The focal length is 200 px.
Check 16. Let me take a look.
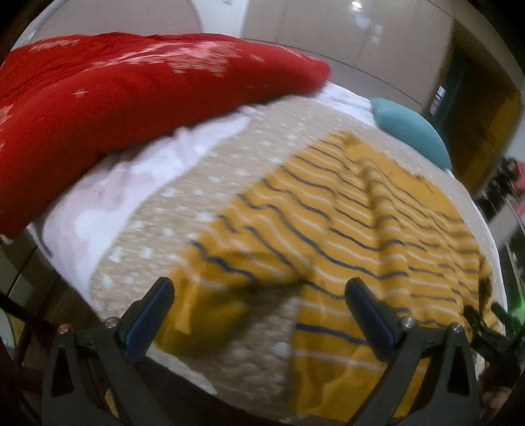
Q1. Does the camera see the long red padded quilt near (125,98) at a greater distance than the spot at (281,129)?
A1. No

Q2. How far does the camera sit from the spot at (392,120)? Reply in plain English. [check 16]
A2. That's 609 millimetres.

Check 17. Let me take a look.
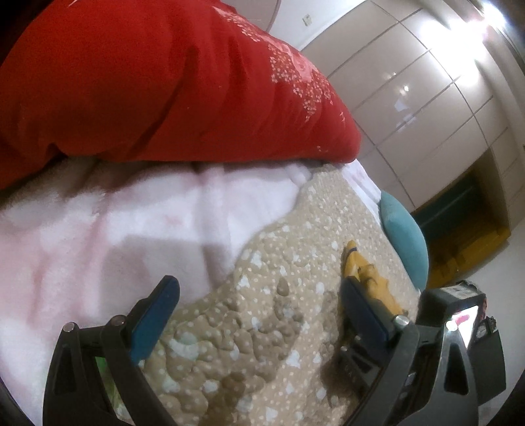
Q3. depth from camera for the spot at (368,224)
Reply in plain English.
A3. Close to 479 millimetres.

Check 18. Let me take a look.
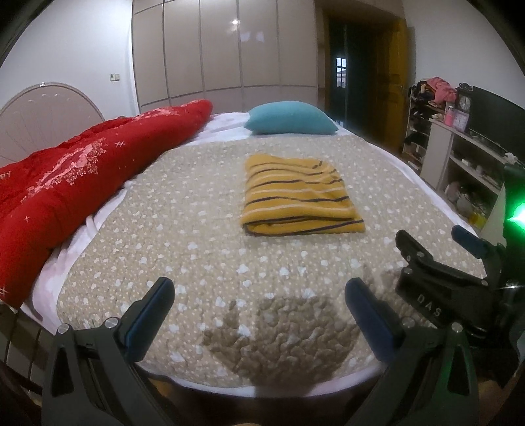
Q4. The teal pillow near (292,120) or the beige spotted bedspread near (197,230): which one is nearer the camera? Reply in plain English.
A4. That would be the beige spotted bedspread.

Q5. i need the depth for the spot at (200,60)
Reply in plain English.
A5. Approximately 1624 millimetres.

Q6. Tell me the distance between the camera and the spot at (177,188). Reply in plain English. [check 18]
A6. Somewhere near 498 millimetres.

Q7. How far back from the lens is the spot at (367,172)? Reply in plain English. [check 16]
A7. Looks like 304 millimetres.

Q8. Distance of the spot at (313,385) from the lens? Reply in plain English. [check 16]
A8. Roughly 110 millimetres from the viewpoint.

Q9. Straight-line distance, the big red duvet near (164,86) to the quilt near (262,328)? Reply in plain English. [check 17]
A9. About 174 millimetres, straight-line.

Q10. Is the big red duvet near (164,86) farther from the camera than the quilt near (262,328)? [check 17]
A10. No

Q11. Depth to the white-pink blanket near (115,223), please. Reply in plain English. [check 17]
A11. It's about 114 millimetres away.

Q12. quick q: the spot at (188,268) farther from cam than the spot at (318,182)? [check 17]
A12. No

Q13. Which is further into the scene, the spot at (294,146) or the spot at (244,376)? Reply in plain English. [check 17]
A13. the spot at (294,146)

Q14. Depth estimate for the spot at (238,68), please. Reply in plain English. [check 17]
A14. The depth is 113 millimetres.

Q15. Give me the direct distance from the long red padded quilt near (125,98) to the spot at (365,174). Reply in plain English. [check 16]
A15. Roughly 391 millimetres.

